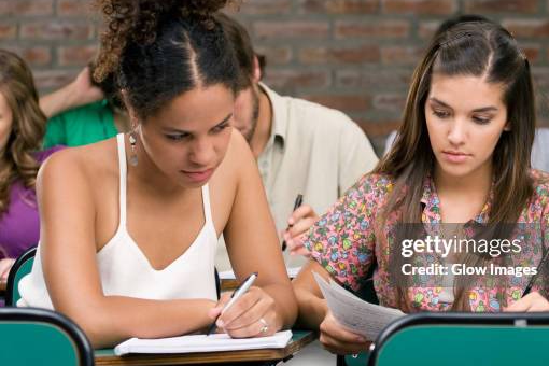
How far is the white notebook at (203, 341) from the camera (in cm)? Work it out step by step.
Opposite edges: (114, 347), (291, 339)
True size ≈ 31.3 cm
Size in the image = √((291 − 114)² + (347 − 339)²) = 177 px
Focal length ≈ 1850 px
Distance from the camera = focal length × true size ÷ size in the image = 1850 × 31.3 ÷ 177 = 327.1 cm
